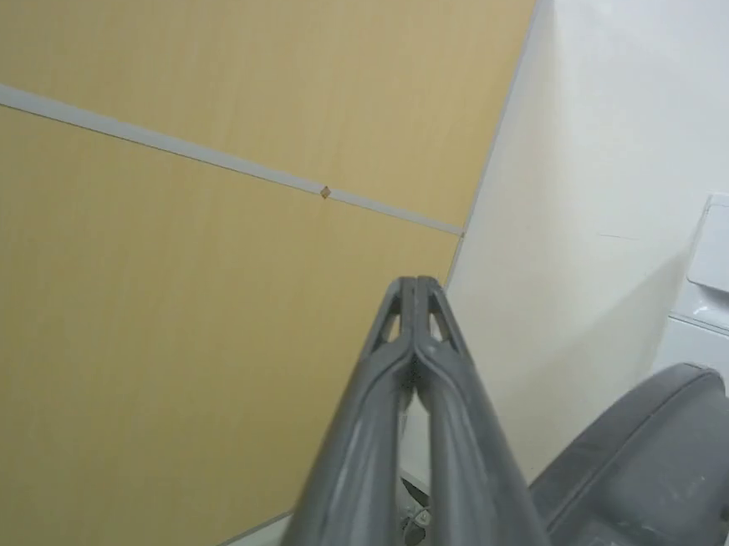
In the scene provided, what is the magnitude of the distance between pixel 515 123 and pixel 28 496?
1168 mm

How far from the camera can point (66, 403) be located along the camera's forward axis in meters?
0.555

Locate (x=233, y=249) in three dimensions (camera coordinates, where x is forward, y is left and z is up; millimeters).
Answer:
(647, 195, 36)

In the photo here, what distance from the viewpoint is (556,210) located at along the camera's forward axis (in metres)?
0.955

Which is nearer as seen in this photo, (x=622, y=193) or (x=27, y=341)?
(x=27, y=341)

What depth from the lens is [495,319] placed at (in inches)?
40.82

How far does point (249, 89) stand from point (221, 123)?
62 millimetres

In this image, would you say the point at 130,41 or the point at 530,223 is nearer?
the point at 130,41

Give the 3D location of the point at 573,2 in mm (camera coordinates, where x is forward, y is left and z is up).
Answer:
(953, -528, 698)

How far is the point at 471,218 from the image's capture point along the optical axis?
3.541 ft

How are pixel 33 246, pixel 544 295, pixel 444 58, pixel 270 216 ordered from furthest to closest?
pixel 544 295, pixel 444 58, pixel 270 216, pixel 33 246

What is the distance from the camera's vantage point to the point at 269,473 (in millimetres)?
844

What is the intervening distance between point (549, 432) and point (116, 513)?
858 mm

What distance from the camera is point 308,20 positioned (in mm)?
611

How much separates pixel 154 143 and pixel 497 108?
0.817 m

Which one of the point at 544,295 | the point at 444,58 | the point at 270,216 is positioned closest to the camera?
the point at 270,216

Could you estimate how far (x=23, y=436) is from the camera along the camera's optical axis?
532 millimetres

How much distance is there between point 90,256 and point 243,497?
1.782 feet

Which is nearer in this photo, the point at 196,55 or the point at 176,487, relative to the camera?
the point at 196,55

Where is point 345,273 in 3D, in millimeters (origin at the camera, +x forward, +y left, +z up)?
(823, 36, -1)

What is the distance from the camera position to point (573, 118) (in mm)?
942

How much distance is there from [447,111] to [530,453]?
83.8cm

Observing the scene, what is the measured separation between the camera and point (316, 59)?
0.641 metres
